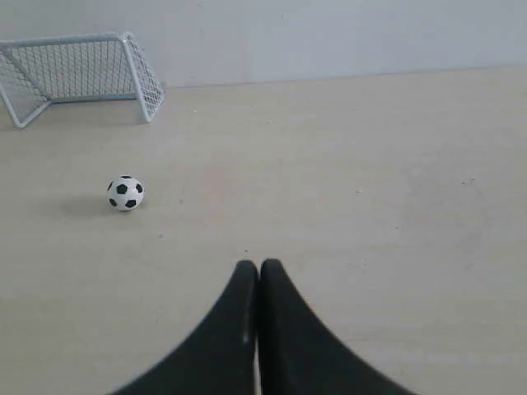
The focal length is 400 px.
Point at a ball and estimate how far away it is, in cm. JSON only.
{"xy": [126, 193], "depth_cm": 40.3}
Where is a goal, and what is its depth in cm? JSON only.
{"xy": [83, 67], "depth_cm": 62.3}
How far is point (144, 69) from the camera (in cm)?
57.0
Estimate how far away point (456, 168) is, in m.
0.432
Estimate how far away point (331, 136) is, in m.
0.504
